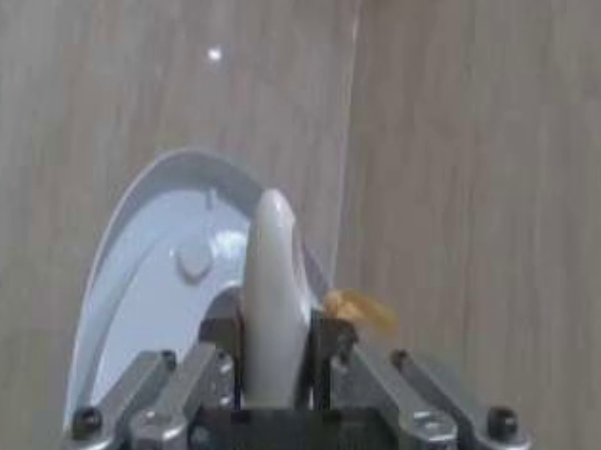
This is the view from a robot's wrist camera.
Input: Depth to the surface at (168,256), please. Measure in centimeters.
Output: ~52.6cm
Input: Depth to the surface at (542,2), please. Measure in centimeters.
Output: ~98.4cm
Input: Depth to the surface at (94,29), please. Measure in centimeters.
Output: ~77.3cm
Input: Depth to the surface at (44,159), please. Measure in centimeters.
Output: ~71.3cm
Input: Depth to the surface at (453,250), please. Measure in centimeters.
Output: ~101.9cm
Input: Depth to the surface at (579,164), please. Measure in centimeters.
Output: ~90.7cm
